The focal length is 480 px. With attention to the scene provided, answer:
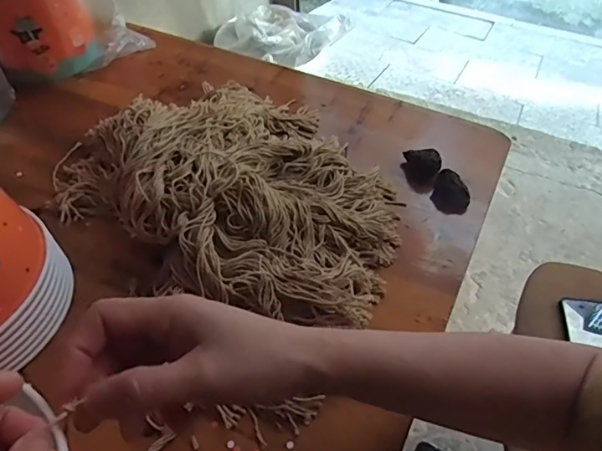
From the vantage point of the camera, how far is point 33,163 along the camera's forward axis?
0.558m

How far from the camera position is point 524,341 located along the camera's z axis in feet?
1.062

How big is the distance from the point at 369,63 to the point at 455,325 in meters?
1.249

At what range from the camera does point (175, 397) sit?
0.802 ft

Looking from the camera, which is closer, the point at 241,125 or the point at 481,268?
the point at 241,125

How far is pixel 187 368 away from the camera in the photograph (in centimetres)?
24.9

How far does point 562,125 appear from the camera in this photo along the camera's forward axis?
1688 mm

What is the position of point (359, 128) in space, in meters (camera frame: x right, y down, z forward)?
(0.071, -0.117, 0.575)

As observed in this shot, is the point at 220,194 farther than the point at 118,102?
No

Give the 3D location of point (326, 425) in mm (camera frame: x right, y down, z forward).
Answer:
(20, 152, 374)

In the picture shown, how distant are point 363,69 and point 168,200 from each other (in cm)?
168.9

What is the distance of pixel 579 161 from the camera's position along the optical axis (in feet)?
4.690

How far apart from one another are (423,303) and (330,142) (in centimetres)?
21.2

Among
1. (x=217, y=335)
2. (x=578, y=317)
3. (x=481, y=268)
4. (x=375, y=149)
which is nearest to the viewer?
(x=217, y=335)

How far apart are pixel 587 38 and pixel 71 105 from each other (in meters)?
2.548

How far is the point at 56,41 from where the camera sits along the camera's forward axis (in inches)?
24.26

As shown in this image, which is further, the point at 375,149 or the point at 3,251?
the point at 375,149

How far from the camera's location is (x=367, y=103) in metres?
0.602

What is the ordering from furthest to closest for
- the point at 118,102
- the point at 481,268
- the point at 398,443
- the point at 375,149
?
the point at 481,268 > the point at 118,102 > the point at 375,149 > the point at 398,443

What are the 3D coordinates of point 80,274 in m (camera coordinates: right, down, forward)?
(-0.202, 0.045, 0.465)

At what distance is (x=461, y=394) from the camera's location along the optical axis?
30.1 cm

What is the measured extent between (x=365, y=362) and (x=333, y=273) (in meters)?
0.127

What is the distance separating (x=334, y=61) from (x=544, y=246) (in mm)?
1158
